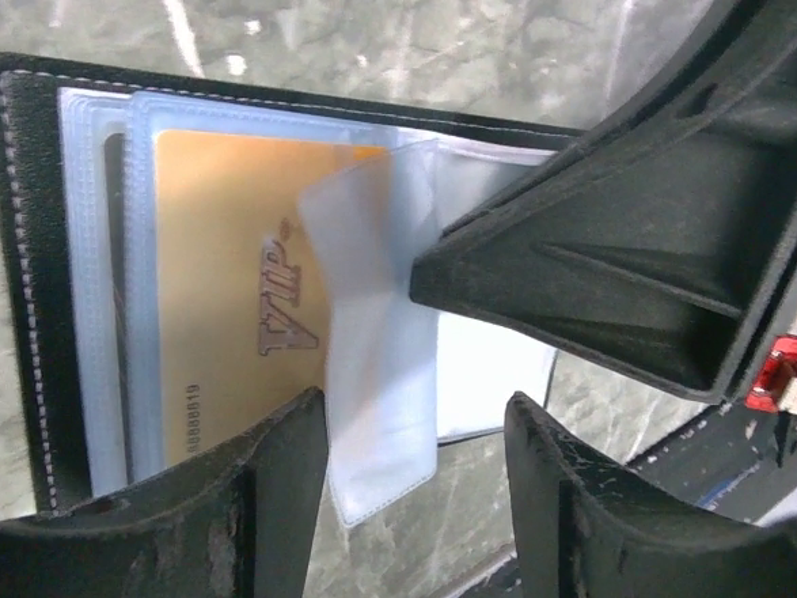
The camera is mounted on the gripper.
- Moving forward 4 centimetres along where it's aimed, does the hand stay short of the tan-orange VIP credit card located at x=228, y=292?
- No.
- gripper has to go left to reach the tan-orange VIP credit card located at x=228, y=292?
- Yes.
